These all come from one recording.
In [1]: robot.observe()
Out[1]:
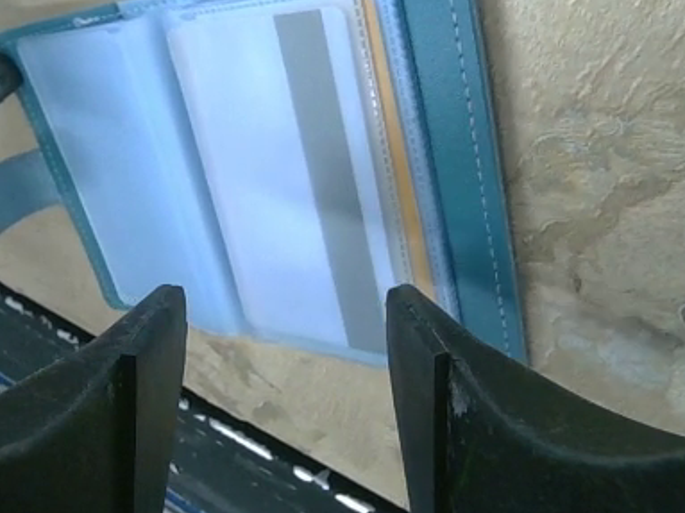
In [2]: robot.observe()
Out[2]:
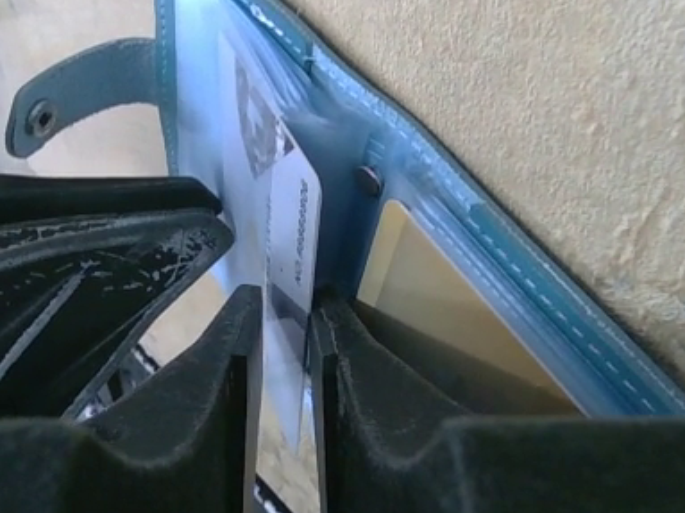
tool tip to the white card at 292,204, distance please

1.1 inches

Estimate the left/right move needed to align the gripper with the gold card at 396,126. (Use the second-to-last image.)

Right by 0.9 inches

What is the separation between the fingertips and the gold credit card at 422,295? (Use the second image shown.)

1.5 inches

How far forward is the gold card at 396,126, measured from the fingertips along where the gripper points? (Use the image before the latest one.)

1.1 inches

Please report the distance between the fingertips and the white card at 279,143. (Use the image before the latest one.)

1.6 inches

